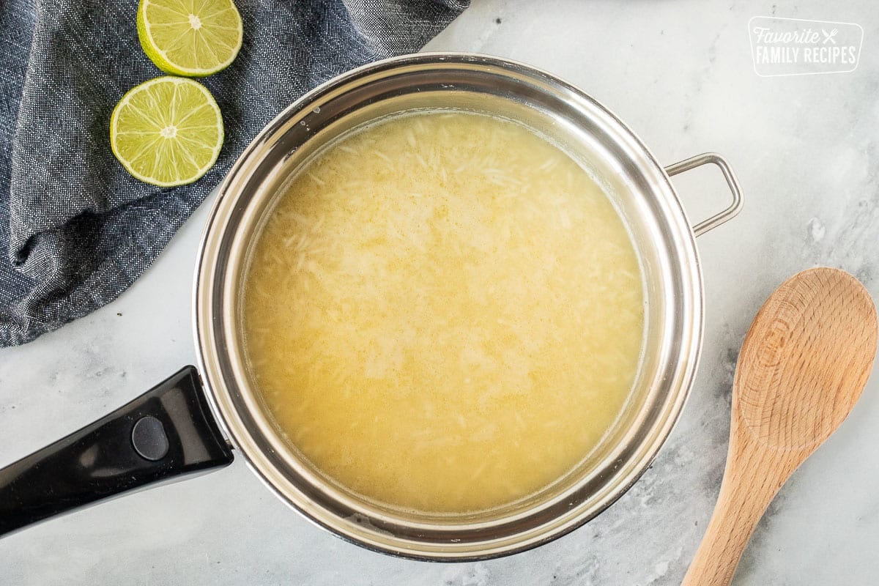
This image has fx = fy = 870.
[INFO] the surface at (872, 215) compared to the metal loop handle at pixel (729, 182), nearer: metal loop handle at pixel (729, 182)
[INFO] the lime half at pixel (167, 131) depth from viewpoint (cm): 37.1
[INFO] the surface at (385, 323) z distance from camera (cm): 34.9
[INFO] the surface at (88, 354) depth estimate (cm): 38.9
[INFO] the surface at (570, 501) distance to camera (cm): 35.2
